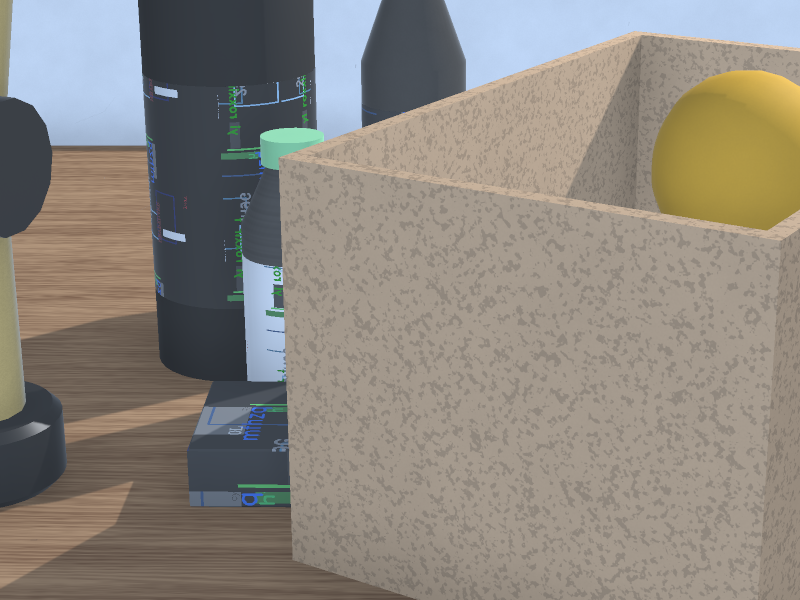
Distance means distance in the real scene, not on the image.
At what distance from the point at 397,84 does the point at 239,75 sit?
14.0cm

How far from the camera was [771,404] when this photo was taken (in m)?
0.564

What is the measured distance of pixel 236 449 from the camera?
744 millimetres

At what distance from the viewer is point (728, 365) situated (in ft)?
1.863

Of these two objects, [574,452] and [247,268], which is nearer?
[574,452]

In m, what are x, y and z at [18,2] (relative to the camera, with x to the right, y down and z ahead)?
(-0.298, -0.232, 1.344)

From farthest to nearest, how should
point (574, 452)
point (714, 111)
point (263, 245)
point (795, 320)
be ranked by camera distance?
point (263, 245) → point (714, 111) → point (574, 452) → point (795, 320)

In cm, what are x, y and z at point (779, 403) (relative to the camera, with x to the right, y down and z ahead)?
(12.6, 3.4, 57.0)

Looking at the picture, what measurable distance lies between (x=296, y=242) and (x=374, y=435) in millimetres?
80

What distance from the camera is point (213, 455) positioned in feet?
2.442

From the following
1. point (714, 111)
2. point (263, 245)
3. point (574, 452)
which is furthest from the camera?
point (263, 245)

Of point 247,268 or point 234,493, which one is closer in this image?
point 234,493

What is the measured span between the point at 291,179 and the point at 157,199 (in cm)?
24.4

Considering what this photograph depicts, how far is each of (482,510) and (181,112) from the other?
301 mm

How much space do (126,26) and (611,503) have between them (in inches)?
33.16

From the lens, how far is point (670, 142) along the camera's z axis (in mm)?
742

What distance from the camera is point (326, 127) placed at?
4.486 feet

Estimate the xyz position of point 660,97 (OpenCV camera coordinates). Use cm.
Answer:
(13.3, -10.3, 87.8)

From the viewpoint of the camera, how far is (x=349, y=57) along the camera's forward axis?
4.422 ft

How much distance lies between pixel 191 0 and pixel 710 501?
1.250ft

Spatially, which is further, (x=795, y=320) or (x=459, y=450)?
(x=459, y=450)

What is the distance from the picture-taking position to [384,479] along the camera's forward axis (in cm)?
66.6

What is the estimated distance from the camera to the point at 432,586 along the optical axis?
2.191 ft
